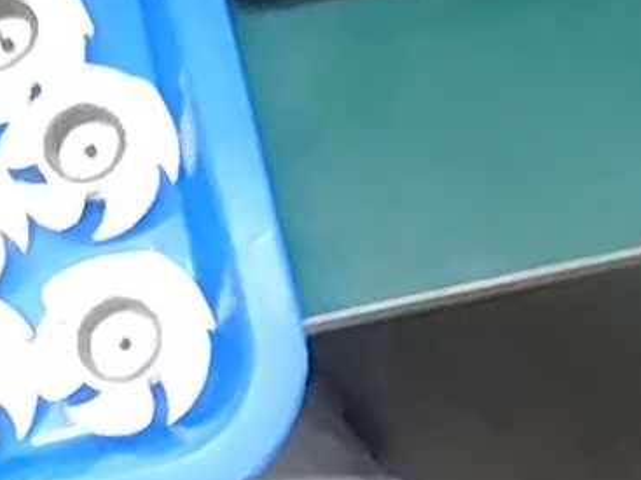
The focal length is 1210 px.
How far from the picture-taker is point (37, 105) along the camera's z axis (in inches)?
12.39

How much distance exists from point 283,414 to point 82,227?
78 millimetres

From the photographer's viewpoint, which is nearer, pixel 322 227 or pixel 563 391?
pixel 322 227

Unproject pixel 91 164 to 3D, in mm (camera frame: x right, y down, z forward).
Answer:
(-61, -20, 321)

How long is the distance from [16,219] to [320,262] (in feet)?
0.268

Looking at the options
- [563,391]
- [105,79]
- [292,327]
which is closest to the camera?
[292,327]

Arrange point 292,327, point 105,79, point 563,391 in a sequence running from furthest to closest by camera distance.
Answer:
point 563,391 > point 105,79 > point 292,327

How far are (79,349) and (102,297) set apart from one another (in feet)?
0.046

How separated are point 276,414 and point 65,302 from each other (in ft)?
0.205

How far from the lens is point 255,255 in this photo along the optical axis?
295 mm

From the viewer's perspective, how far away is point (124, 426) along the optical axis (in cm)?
30.2

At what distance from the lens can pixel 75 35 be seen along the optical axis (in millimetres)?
325

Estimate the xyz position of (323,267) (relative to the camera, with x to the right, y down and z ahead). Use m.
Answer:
(0.001, 0.007, 0.325)

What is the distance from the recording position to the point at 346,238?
0.327 m

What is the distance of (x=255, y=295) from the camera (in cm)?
29.4

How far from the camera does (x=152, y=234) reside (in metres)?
0.324

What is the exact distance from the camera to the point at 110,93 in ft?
1.052

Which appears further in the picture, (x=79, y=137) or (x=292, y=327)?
(x=79, y=137)

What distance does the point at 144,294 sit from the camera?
30.8cm

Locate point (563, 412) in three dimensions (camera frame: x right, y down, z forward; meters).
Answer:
(0.118, 0.084, 0.600)

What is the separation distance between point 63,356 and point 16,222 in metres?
0.043

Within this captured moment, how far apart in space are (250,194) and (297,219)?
0.030 metres

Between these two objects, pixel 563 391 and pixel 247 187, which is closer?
pixel 247 187
